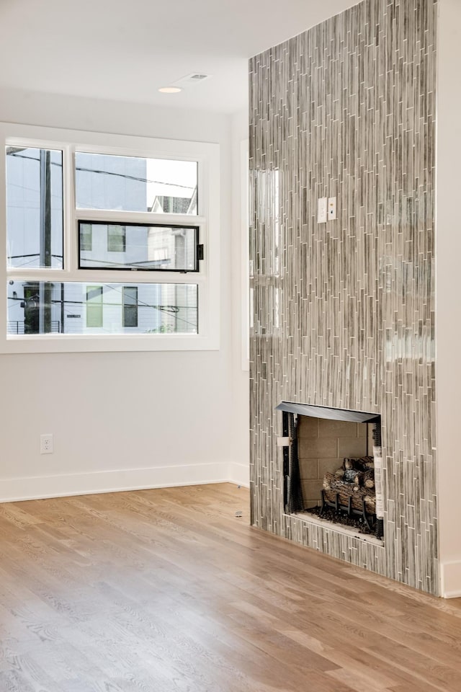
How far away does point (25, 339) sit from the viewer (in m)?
5.52

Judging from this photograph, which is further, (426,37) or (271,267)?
(271,267)

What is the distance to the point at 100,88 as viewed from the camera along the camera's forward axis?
5441 millimetres

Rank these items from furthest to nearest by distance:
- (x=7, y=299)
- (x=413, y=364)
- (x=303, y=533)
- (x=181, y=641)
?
(x=7, y=299) → (x=303, y=533) → (x=413, y=364) → (x=181, y=641)

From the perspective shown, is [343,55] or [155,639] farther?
[343,55]

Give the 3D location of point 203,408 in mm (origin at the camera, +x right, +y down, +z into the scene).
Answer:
(-197, 455, 6152)

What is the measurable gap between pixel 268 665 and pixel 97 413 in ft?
10.5

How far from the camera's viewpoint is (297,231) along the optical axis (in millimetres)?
4398

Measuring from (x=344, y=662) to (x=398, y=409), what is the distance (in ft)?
3.99

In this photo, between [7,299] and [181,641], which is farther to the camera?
[7,299]

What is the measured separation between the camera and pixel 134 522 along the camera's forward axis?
4.91 m

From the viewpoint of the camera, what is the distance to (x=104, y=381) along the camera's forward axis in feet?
19.0

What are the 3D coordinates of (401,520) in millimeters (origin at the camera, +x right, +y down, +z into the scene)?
(749, 762, 3689)

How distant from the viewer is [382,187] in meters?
3.78

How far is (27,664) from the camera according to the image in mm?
2830

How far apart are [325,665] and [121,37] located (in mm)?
3250

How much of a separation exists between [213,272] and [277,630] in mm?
3433

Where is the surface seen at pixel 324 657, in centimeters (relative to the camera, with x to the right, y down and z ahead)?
(32, 106, 288)

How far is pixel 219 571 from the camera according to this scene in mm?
3926

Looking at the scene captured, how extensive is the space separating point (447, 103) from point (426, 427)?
4.42 ft

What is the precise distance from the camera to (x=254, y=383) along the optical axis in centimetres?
478

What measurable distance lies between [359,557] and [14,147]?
3.45 metres

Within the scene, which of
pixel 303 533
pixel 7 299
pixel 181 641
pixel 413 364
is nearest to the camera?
pixel 181 641
